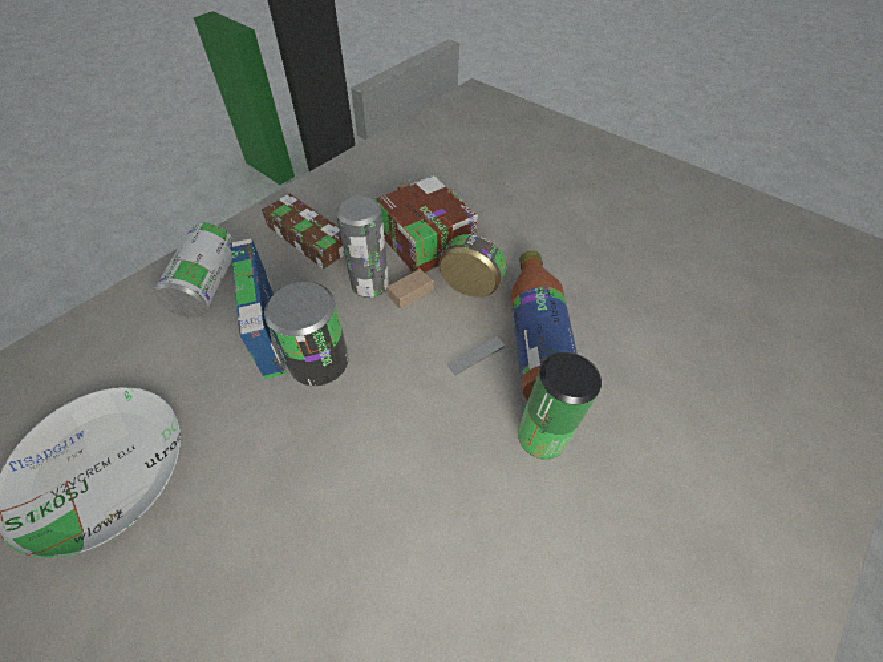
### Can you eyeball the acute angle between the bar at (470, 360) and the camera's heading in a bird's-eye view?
54 deg

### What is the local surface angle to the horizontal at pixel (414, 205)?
0 deg

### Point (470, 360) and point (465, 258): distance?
12.8 cm

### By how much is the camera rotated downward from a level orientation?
53 deg

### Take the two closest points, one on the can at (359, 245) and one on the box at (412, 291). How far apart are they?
0.7 cm

